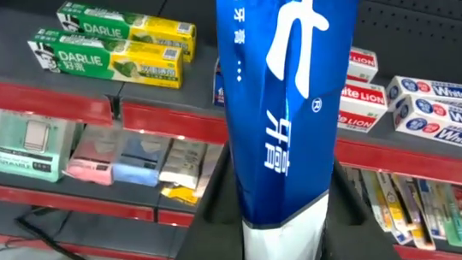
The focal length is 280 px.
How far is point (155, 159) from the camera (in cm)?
74.9
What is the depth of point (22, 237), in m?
0.971
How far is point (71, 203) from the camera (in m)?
0.738
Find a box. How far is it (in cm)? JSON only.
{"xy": [103, 57], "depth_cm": 36.7}
